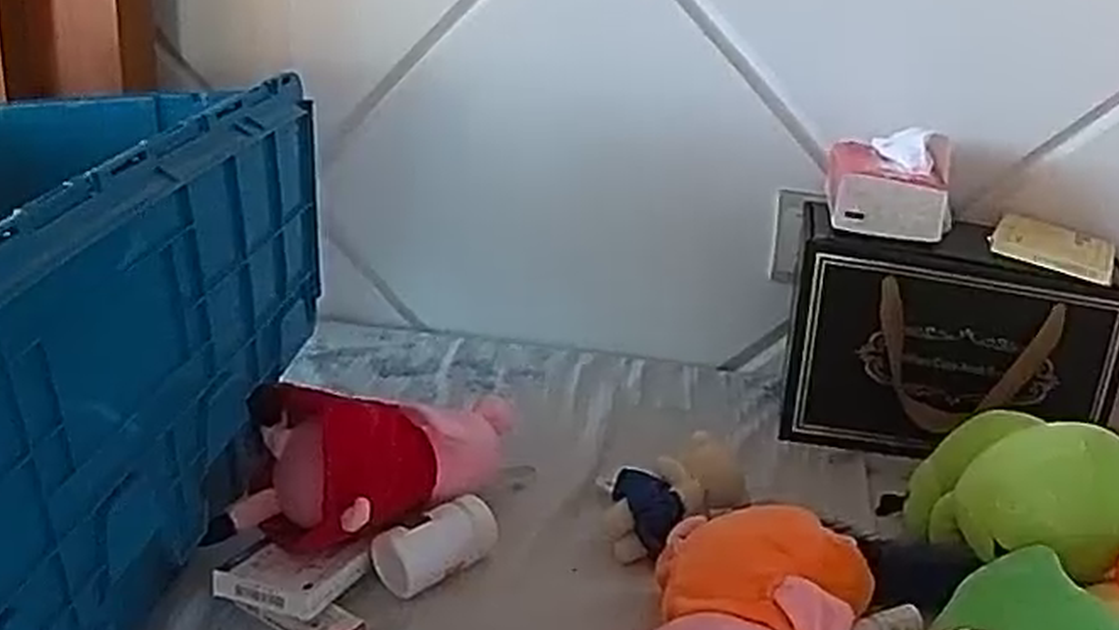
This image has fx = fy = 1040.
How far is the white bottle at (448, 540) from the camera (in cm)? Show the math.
True span ≈ 9.0 cm
Edges: (379, 577), (494, 517)
Span in pixels = sqrt((494 - 379)^2 + (577 - 517)^2) = 130 px
Depth = focal length * true span / span in pixels = 1040 * 9.0 / 130 = 72.0 cm
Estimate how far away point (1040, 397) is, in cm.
83.9
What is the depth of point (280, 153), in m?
0.654
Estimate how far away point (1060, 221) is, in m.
0.884
